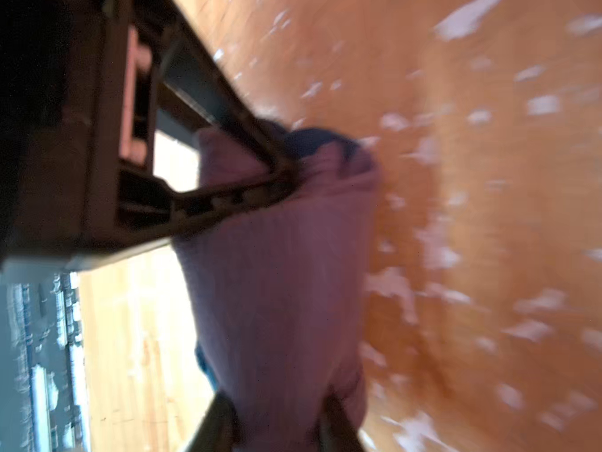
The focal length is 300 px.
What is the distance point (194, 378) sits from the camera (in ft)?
0.506

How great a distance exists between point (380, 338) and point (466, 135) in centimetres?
7.6

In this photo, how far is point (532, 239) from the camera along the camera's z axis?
104 mm

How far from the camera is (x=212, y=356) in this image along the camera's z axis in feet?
0.271

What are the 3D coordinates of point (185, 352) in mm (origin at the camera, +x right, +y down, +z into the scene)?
(-62, 62, 156)

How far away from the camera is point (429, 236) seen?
0.114m

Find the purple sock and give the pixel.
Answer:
(273,288)

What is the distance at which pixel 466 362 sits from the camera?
0.112 metres

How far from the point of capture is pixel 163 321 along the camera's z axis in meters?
0.160

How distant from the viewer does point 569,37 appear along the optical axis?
9.8cm

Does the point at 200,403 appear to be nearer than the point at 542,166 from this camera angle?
No

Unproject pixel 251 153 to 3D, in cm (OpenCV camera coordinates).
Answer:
(-1.8, -2.4, 10.5)

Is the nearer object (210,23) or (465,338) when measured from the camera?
(465,338)

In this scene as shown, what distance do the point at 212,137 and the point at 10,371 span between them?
0.866 feet

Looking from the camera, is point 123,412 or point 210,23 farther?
point 123,412

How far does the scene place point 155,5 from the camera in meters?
0.065

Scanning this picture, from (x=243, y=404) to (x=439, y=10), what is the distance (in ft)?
0.444

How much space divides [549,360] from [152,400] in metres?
0.181
